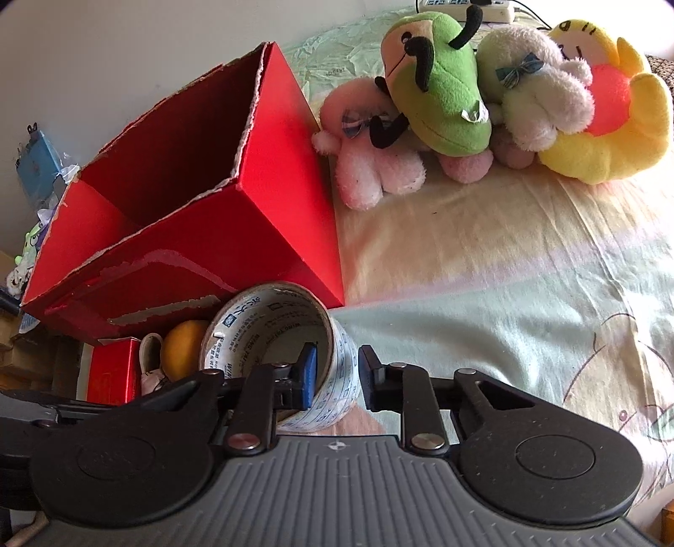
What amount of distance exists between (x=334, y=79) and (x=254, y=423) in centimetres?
43.9

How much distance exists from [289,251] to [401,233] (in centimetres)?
10.3

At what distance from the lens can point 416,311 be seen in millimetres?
195

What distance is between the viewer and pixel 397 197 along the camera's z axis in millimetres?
242

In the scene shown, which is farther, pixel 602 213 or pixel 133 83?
pixel 133 83

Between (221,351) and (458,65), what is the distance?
222mm

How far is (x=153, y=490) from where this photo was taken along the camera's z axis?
3.7 cm

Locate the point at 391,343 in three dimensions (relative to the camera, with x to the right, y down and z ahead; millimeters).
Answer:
(33, 44, 193)

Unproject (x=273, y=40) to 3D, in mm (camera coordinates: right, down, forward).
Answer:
(-136, -487, 516)

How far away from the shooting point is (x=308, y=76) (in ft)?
1.357

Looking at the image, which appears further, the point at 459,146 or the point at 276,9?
the point at 276,9

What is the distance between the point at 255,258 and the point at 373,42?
457mm

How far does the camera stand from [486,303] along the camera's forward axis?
0.180 m

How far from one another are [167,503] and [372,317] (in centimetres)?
17.7

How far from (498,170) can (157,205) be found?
380 mm

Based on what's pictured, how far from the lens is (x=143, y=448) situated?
47mm

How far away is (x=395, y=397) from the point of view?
0.091 meters

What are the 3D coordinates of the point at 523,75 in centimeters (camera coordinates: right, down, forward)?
(12.7, -13.5, 15.6)

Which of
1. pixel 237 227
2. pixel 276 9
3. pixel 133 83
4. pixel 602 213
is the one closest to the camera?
pixel 237 227

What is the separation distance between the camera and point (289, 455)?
0.170 feet

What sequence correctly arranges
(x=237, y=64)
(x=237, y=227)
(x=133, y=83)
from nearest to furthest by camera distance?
(x=237, y=227)
(x=237, y=64)
(x=133, y=83)

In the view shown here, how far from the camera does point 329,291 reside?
19.4 cm

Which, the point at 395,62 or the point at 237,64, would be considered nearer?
the point at 395,62
